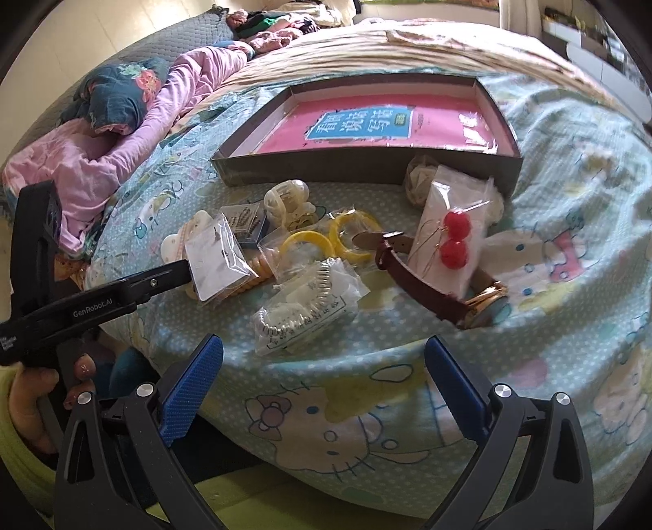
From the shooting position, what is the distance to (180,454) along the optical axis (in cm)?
15.8

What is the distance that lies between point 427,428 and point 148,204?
0.43 meters

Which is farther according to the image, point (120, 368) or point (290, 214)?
point (120, 368)

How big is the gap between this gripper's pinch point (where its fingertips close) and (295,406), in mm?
51

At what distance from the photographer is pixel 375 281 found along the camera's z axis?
0.508 ft

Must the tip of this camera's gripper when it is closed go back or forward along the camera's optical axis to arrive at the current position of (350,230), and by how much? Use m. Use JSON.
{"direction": "forward", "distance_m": 0.037}

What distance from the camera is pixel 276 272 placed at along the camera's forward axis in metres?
0.16

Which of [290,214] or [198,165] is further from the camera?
[198,165]

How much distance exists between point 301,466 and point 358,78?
462 millimetres

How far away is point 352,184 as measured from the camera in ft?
0.69

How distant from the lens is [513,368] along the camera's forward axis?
9.9 centimetres

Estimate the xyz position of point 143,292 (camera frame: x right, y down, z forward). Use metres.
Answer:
(-0.116, 0.015, 0.129)

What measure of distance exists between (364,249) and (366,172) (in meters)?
0.08

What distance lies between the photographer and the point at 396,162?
0.17m

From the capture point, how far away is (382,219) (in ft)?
0.60

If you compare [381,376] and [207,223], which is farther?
[207,223]

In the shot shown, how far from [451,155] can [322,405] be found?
0.19 meters

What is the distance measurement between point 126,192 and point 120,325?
1.121 feet

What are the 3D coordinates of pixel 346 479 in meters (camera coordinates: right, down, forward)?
(0.014, 0.133, 0.116)

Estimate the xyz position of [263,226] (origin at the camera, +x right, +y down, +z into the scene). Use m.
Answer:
(-0.048, -0.033, 0.193)

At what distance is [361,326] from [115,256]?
0.37 meters

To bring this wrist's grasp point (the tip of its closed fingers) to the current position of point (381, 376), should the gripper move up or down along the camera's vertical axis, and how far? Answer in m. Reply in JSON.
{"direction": "down", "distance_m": 0.019}

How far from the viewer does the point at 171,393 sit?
0.215ft

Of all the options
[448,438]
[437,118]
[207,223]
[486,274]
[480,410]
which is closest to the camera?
[480,410]

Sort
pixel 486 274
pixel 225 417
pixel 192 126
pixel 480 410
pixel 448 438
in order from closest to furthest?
pixel 480 410, pixel 448 438, pixel 486 274, pixel 225 417, pixel 192 126

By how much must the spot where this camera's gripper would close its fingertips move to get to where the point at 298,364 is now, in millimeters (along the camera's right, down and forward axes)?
(-15, 16, -1)

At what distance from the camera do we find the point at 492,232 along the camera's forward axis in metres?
0.14
